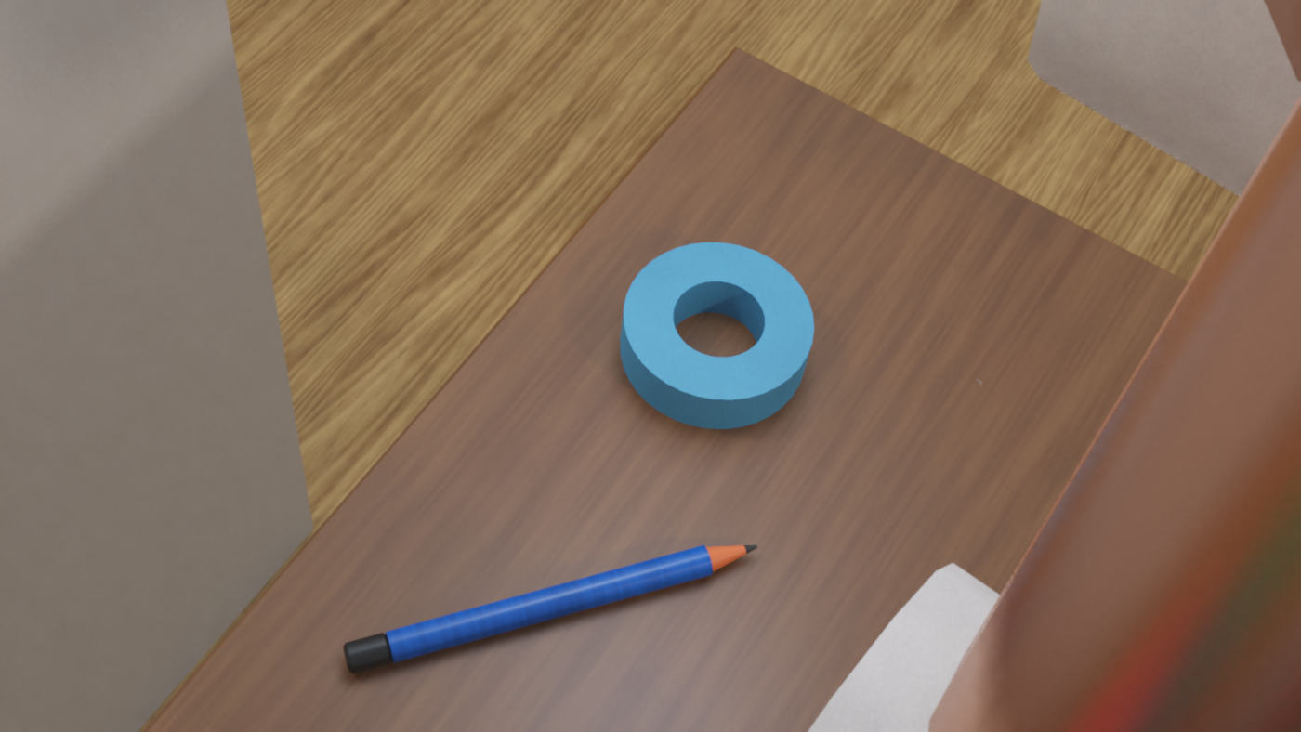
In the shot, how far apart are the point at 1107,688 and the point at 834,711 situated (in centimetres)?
7.9

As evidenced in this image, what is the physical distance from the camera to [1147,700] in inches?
10.99

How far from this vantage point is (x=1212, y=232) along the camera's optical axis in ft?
5.417

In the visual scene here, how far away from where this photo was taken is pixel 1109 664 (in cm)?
28.3

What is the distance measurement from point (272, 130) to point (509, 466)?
1104mm

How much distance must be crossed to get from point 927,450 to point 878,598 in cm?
6.1

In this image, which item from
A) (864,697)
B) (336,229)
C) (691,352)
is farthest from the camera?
(336,229)

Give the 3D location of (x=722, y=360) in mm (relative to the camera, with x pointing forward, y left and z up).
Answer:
(603, -24, 2)

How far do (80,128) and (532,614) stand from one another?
1.440 feet

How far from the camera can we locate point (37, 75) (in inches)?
32.20

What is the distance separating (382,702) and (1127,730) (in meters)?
0.309

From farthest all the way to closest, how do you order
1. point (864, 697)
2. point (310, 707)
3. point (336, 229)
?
point (336, 229)
point (310, 707)
point (864, 697)

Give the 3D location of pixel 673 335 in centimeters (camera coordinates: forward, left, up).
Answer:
(60.7, -0.8, 1.0)

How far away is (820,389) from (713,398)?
48mm

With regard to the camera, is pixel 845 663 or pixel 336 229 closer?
pixel 845 663

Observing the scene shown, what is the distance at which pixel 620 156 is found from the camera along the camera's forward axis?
1.644m

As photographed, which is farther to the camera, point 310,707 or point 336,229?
point 336,229

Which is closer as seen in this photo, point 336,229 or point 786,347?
point 786,347

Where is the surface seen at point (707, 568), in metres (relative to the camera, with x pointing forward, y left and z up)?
(0.572, -0.018, -0.065)

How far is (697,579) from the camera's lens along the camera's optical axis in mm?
578

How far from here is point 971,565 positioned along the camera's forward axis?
1.932ft

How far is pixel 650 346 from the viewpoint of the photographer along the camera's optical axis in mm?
603

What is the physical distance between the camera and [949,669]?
0.358m
